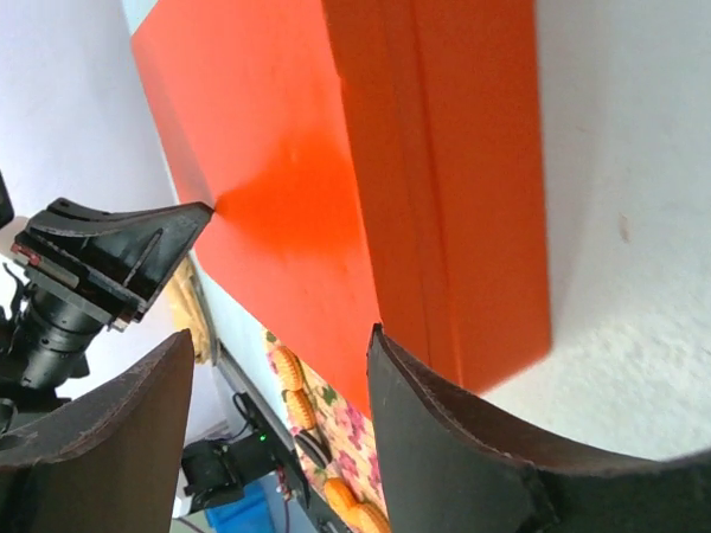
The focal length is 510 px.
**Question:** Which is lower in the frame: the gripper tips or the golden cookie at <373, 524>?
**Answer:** the golden cookie at <373, 524>

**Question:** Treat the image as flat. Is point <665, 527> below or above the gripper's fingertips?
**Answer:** below

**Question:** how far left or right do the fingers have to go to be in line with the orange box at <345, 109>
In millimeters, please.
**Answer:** right: 19 millimeters

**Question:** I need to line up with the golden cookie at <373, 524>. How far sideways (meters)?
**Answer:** right: 0.081 meters

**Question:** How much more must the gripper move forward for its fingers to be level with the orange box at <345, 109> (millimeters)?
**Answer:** 53 millimeters

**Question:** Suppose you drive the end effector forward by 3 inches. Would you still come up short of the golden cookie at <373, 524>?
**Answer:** no

